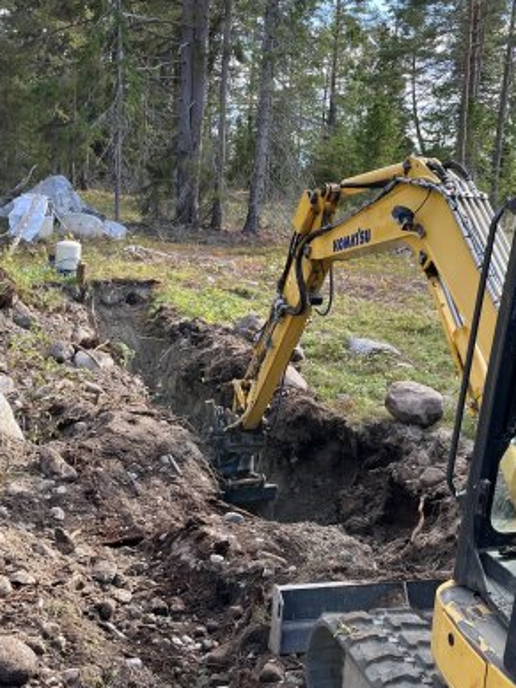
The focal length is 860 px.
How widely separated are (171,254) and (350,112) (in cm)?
2138

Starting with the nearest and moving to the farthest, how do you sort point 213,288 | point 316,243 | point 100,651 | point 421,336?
point 100,651 → point 316,243 → point 421,336 → point 213,288

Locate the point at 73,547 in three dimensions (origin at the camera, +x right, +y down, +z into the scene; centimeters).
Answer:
(-114, 126, 555)

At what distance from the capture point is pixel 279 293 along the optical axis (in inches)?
257

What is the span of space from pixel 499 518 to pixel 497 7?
1042 inches

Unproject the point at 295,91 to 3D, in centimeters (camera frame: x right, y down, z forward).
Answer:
(96, -647, 2200)

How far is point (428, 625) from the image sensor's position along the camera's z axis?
380 centimetres

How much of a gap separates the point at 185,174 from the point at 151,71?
117 inches

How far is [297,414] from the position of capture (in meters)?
8.63

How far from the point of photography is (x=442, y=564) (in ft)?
19.2

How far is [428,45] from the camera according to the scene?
2833 centimetres

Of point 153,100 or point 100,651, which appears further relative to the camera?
point 153,100

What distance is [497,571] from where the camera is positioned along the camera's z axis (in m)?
3.04

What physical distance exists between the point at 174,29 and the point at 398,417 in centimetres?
1738

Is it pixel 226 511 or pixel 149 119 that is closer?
pixel 226 511

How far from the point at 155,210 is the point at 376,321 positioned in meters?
10.9

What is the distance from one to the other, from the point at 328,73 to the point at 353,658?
117 ft

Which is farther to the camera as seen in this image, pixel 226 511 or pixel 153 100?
pixel 153 100

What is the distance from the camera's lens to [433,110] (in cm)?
3191

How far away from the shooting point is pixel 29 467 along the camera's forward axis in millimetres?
6571

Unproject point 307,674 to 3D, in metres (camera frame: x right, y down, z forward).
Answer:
(0.23, 1.48, 3.90)

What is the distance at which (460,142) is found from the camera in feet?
86.8

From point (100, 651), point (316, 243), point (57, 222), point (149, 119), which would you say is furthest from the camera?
point (149, 119)
